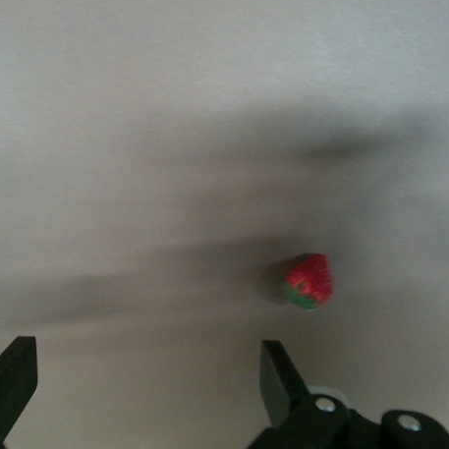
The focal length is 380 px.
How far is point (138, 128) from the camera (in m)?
0.231
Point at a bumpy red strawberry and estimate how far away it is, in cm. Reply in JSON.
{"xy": [308, 289], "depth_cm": 24.3}
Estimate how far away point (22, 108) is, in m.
0.221
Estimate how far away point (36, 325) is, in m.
0.256
